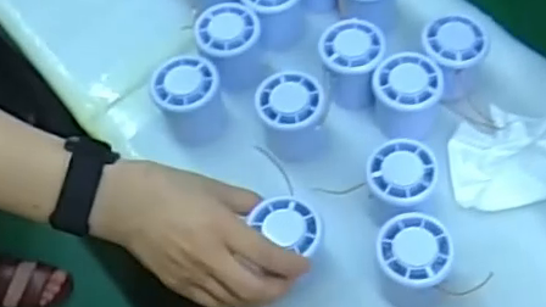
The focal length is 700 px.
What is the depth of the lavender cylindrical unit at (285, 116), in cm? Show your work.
Edges: (290, 71), (290, 161)
Physical size ≈ 7.4 cm
Size in pixels = 161 − 71 = 90 px
Depth = focal length × physical size / size in pixels = 700 × 7.4 / 90 = 57.6 cm
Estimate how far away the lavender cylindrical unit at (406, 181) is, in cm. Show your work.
Edges: (399, 138), (399, 214)
Physical size ≈ 5.8 cm
Size in pixels = 214 − 138 = 76 px
Depth = focal length × physical size / size in pixels = 700 × 5.8 / 76 = 53.4 cm
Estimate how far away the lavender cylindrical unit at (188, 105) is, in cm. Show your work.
Edges: (188, 55), (188, 145)
Physical size ≈ 7.7 cm
Size in pixels = 145 − 55 = 90 px
Depth = focal length × physical size / size in pixels = 700 × 7.7 / 90 = 59.9 cm
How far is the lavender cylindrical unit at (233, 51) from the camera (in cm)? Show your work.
Edges: (229, 2), (229, 90)
Physical size ≈ 7.7 cm
Size in pixels = 90 − 2 = 88 px
Depth = focal length × physical size / size in pixels = 700 × 7.7 / 88 = 61.2 cm
